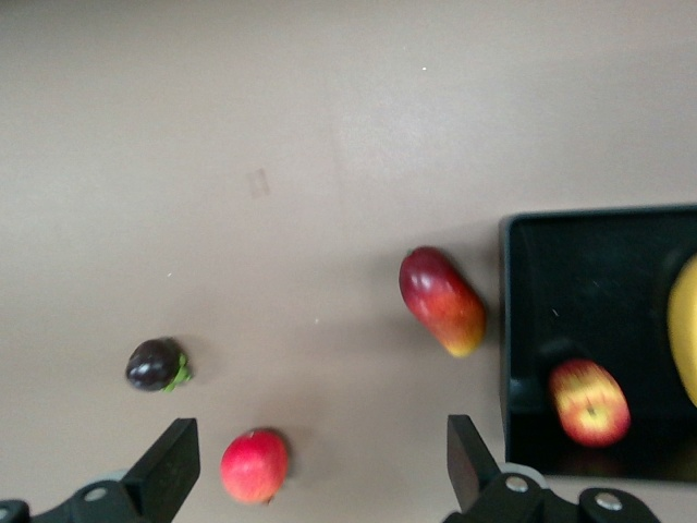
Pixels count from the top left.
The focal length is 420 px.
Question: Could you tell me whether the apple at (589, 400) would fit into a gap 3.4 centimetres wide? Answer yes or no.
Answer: No.

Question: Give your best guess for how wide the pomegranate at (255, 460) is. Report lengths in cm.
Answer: I'd put it at 7.8 centimetres.

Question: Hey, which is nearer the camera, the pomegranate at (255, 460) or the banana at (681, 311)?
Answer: Looks like the banana.

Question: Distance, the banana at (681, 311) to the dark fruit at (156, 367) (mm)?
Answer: Roughly 562 millimetres in a straight line.

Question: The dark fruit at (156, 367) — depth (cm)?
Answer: 49.3 centimetres, roughly.

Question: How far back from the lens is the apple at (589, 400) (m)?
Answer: 0.391 metres, roughly.

